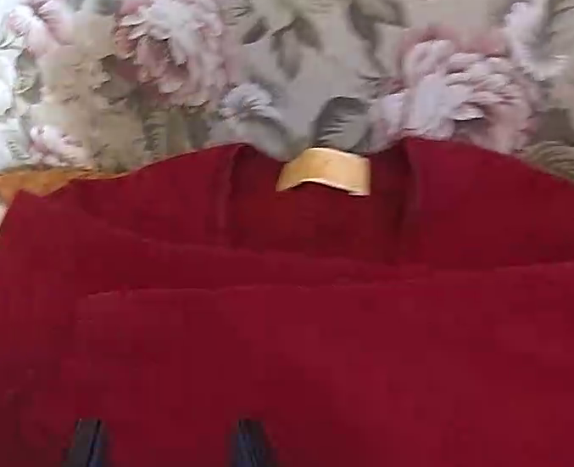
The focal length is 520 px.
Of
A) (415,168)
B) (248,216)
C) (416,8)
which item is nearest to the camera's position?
(416,8)

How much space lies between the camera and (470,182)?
9.03 inches

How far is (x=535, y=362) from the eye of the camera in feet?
0.55

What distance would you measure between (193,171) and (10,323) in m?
0.13

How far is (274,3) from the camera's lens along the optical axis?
0.24 m

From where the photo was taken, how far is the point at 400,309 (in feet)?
0.55

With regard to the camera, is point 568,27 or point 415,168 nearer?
point 568,27

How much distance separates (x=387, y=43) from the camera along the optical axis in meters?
0.23

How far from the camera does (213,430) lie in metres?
0.13

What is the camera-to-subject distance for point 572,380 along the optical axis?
16.1 cm

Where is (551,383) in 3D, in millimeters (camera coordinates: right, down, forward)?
(95, 47, 161)

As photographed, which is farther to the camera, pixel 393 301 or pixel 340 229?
pixel 340 229

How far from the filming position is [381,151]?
0.26 metres

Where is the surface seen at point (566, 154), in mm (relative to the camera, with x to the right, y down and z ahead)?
(133, -40, 219)

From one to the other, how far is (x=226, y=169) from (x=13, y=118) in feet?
0.65

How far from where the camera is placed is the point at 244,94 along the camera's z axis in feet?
0.90

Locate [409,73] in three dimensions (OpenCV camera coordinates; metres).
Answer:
(0.060, -0.074, 0.233)

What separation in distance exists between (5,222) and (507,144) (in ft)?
0.86

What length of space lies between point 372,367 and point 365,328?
1.3 centimetres

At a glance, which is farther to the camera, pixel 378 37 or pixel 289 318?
pixel 378 37

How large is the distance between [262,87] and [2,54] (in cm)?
20.8

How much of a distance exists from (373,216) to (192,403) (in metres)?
0.14

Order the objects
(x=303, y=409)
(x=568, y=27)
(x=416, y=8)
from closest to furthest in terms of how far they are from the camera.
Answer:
(x=303, y=409), (x=568, y=27), (x=416, y=8)
